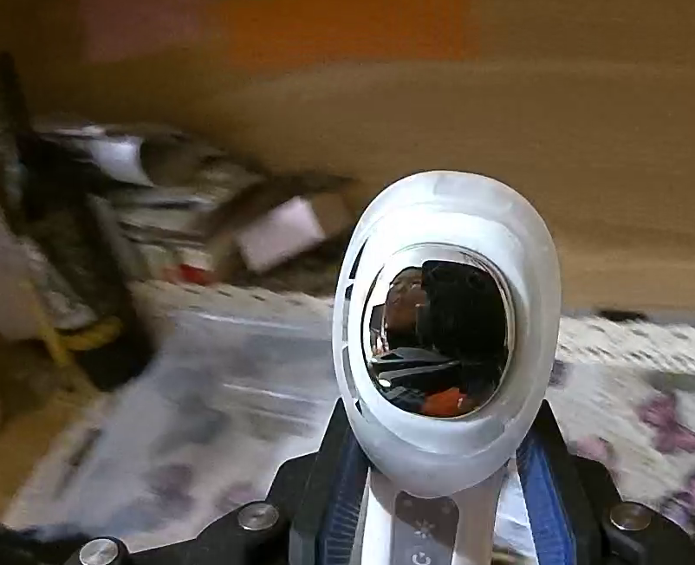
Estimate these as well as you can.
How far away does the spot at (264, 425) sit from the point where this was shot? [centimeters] 37.0 centimeters
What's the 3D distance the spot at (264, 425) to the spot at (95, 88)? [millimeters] 396 millimeters
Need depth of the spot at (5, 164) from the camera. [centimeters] 34.4 centimeters
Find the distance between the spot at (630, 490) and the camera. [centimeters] 26.8 centimeters
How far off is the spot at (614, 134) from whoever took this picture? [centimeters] 35.4 centimeters
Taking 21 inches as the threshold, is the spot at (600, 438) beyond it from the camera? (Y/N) N
